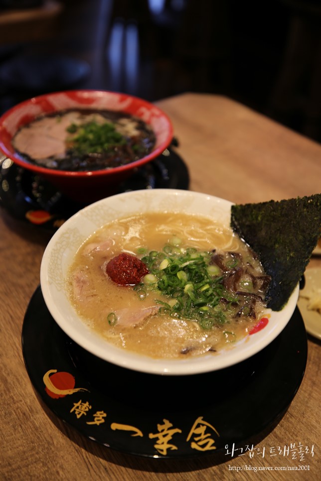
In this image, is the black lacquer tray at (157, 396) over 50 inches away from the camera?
Nope.

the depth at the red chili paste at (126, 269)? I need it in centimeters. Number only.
57

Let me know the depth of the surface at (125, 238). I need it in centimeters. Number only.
63

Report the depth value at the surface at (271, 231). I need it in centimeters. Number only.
60

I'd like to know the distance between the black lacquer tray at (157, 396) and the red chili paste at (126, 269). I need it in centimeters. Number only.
12

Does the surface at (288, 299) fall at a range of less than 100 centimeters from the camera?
Yep.

